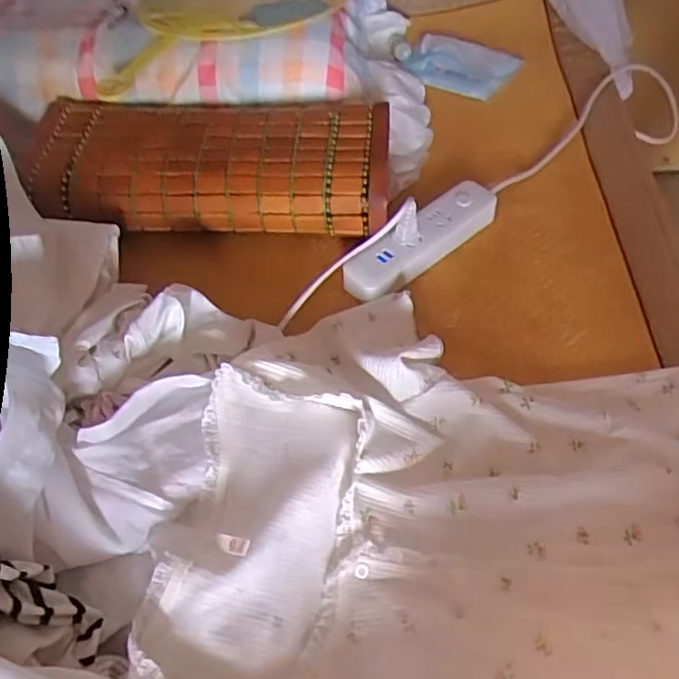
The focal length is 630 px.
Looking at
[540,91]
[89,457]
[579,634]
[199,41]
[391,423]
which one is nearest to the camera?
[579,634]

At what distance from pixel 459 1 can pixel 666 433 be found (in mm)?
636

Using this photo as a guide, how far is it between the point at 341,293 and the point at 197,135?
225 millimetres

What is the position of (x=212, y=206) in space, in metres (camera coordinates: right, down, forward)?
(-0.125, -0.131, 0.623)

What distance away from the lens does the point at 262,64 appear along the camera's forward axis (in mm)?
677

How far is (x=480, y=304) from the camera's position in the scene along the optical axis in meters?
0.603

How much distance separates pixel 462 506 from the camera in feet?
1.523

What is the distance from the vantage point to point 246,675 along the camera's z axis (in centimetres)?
40.1

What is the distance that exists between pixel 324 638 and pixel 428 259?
35.4 centimetres

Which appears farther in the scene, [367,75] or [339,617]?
[367,75]

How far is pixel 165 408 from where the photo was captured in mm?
480

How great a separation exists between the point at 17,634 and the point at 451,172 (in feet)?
1.918

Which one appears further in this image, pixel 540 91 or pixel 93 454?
pixel 540 91

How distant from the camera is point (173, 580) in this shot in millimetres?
404

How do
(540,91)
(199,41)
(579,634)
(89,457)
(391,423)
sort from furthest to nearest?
(540,91), (199,41), (391,423), (89,457), (579,634)

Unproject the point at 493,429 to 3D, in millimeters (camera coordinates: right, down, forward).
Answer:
(121, 71, 498)

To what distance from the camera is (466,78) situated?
0.785 metres

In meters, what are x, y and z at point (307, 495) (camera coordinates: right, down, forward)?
(-0.023, 0.110, 0.447)

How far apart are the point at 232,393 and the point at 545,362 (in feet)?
0.890

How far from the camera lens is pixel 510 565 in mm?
438

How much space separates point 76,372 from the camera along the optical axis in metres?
0.493

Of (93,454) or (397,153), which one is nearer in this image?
(93,454)

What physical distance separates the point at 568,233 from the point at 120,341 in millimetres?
448
